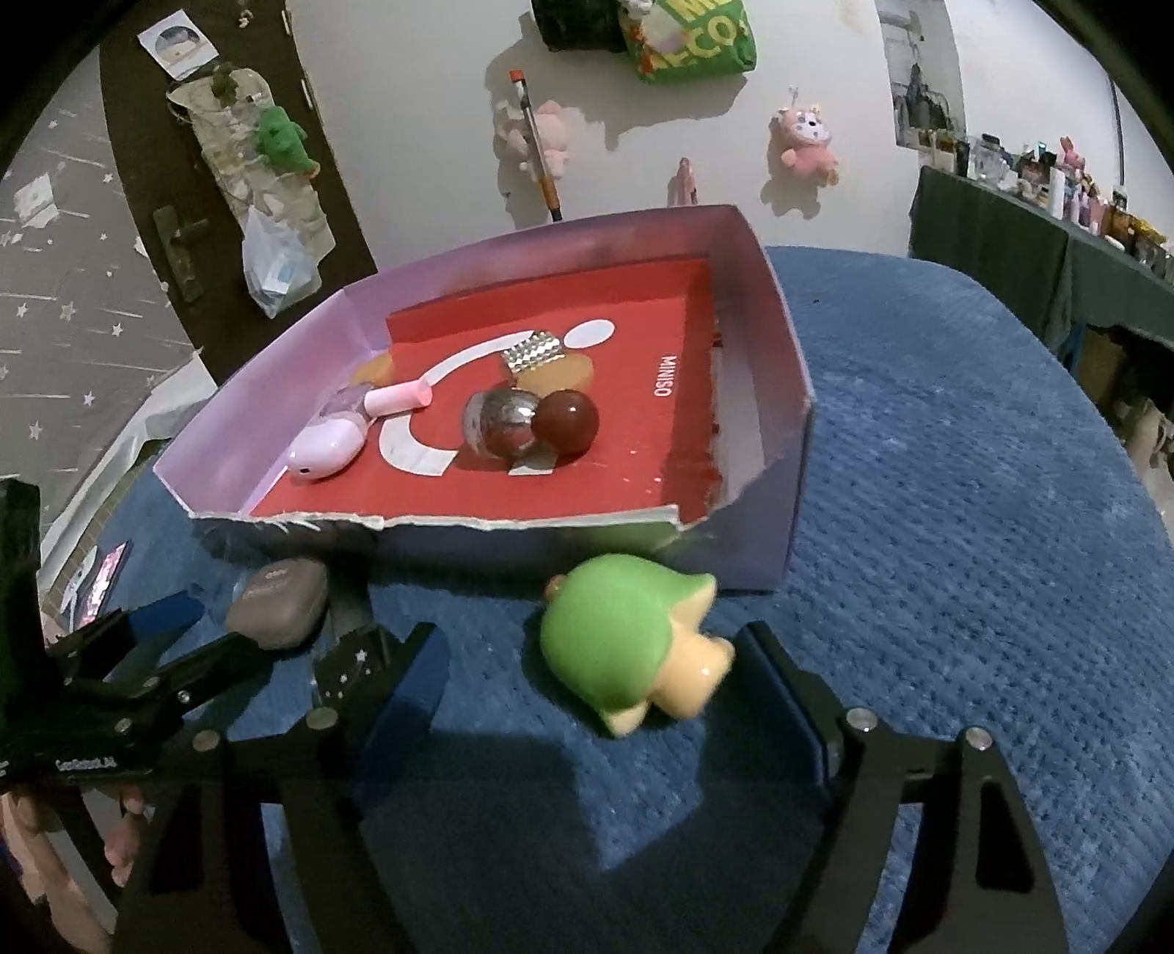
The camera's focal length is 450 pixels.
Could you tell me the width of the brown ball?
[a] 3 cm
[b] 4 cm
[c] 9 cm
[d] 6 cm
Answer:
a
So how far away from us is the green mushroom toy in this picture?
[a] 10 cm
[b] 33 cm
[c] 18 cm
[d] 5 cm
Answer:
a
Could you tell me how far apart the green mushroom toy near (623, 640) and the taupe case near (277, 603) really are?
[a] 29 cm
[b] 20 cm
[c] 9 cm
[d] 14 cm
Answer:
d
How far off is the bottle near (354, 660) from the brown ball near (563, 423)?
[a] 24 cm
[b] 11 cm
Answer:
b
